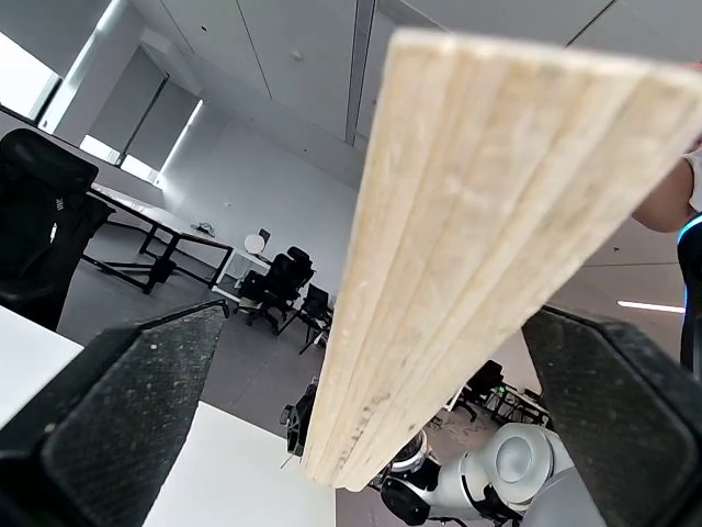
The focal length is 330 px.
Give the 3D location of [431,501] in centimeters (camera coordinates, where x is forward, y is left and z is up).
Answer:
(40.7, -8.4, -26.3)

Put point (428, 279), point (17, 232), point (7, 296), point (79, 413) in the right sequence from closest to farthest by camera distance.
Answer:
point (79, 413)
point (428, 279)
point (7, 296)
point (17, 232)

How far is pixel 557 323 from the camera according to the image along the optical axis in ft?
0.254

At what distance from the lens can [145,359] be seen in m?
0.064

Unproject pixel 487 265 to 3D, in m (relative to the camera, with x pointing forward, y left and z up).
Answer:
(0.061, -0.023, 0.004)

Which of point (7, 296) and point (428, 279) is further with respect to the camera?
point (7, 296)

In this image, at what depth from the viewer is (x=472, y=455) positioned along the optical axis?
381 mm

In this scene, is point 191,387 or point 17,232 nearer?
point 191,387

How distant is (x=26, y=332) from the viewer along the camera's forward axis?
1.837ft

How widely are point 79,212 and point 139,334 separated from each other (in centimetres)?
147.7

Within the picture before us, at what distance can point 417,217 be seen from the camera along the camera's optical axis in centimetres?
6.3

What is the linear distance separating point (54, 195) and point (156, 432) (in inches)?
59.64

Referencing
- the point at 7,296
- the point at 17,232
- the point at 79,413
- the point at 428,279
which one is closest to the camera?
the point at 79,413

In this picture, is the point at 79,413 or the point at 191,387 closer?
the point at 79,413

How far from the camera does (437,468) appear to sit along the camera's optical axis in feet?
1.374

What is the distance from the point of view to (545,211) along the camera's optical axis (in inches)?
2.08

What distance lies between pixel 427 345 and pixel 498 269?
0.030m

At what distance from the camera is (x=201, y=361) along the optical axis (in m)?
0.086

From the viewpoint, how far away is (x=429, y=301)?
0.247 ft

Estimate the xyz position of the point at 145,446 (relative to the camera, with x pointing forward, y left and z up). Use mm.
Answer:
(64, 42, -31)

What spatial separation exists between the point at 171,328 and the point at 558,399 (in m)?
0.087

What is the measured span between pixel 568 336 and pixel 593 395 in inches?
0.53
